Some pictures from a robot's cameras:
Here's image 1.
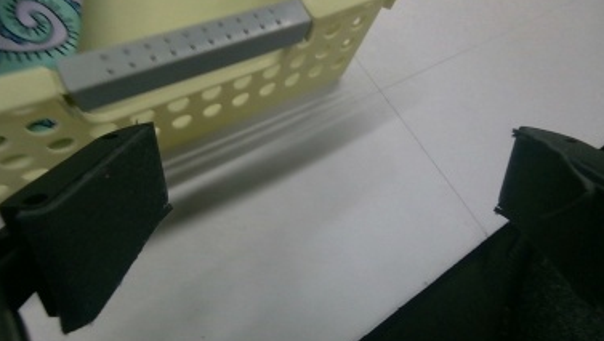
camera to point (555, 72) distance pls Depth: 26.0 centimetres.
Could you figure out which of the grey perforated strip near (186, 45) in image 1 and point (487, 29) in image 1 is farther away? Point (487, 29) in image 1 is farther.
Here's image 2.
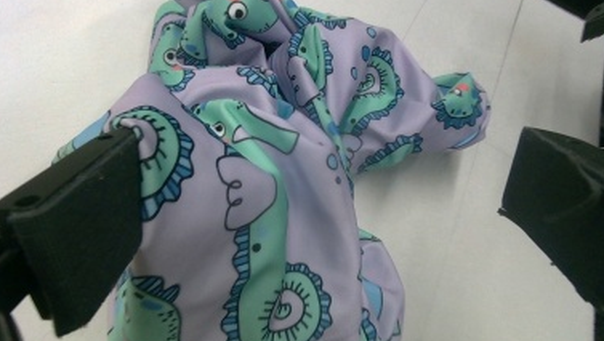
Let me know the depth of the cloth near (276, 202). Roughly 12.1 centimetres.
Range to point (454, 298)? Roughly 20.8 centimetres.
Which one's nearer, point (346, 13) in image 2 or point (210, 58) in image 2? Going with point (210, 58) in image 2.
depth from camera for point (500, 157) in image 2 The depth is 26.9 centimetres.
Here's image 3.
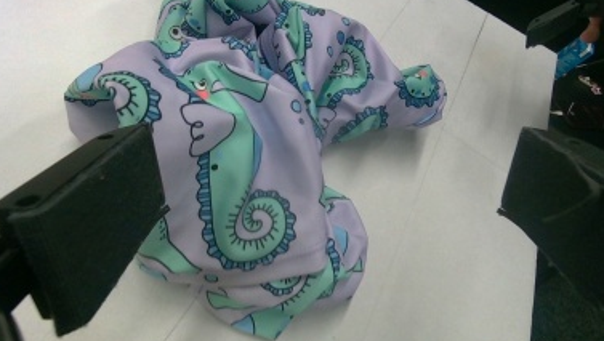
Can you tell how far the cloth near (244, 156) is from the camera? Somewhere near 15.5 centimetres.
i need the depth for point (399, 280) 22.5 centimetres, roughly.
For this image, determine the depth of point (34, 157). Close to 19.8 centimetres.
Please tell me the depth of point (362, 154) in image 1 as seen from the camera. Close to 19.7 centimetres.
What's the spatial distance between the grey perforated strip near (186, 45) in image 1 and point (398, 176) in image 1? 13.5 centimetres or so.
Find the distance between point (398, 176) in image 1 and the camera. About 19.6 centimetres.
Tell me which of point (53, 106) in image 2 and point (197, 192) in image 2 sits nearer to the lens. Point (197, 192) in image 2 is closer.
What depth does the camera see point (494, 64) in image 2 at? Close to 31.8 centimetres.
